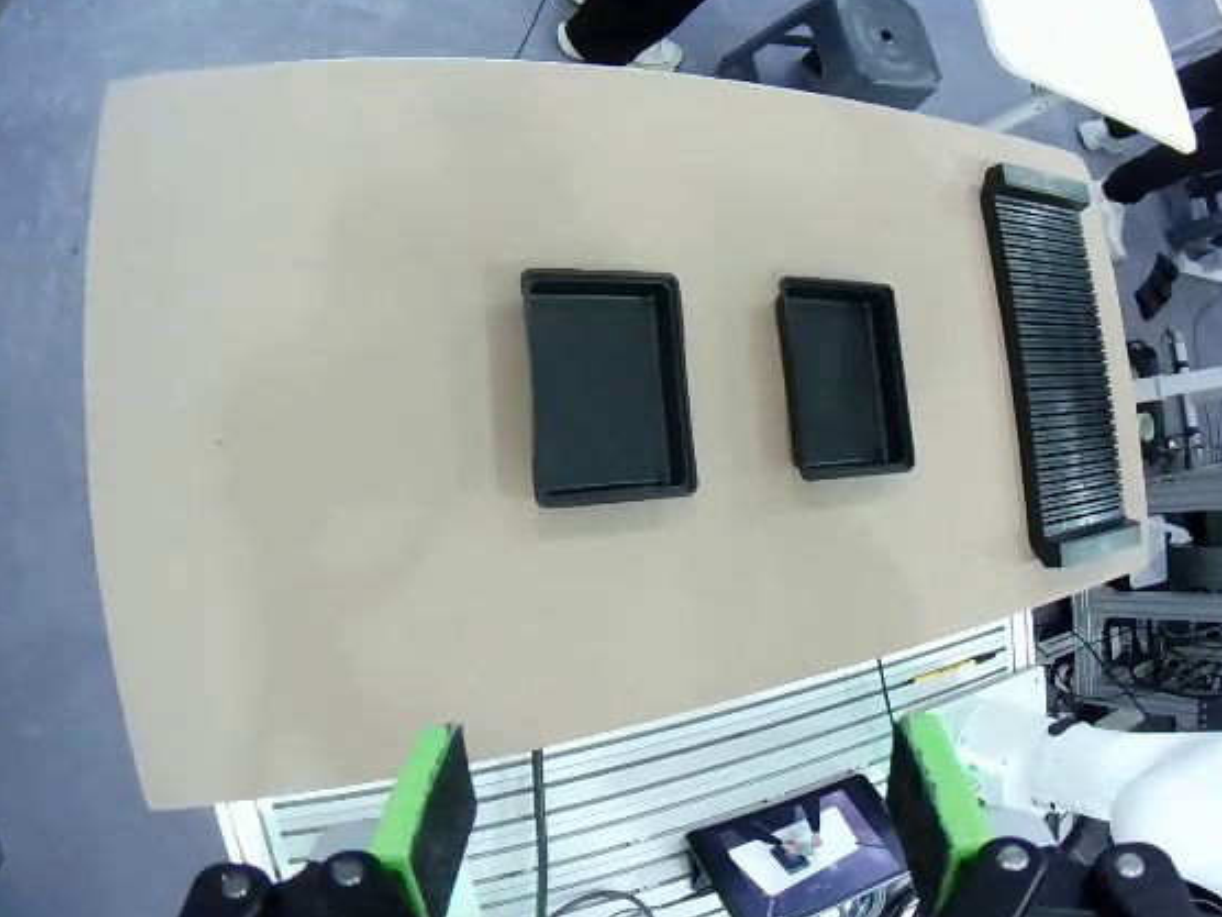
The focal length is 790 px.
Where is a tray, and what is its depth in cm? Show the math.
Position in the image: (614, 434)
Edge pixels: (532, 389), (683, 380)
Span in the image = √((683 − 532)² + (389 − 380)²) = 151 px
Physical span ≈ 12.8 cm
Distance from the camera = focal length × physical span / span in the image = 790 × 12.8 / 151 = 67.0 cm
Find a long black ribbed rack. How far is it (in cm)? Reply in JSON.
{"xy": [1071, 478], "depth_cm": 88.1}
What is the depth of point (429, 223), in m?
0.598
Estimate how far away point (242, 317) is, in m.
0.533
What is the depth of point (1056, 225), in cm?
89.7
